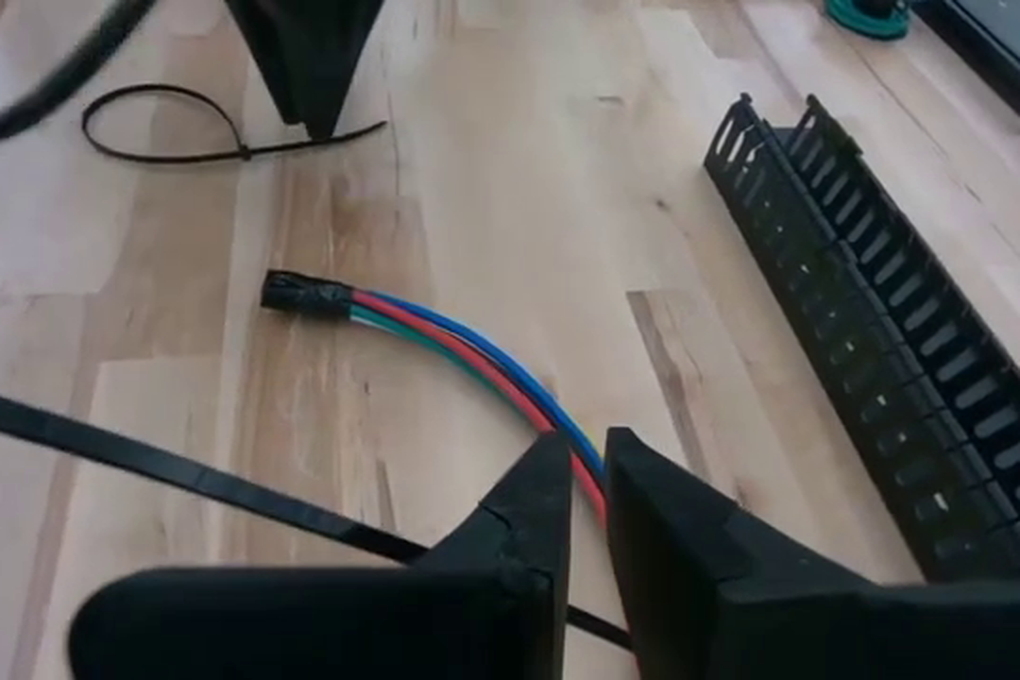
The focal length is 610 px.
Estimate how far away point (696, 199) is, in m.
0.341
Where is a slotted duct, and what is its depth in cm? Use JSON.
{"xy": [884, 340], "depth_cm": 24.7}
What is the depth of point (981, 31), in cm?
49.0
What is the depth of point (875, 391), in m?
0.252
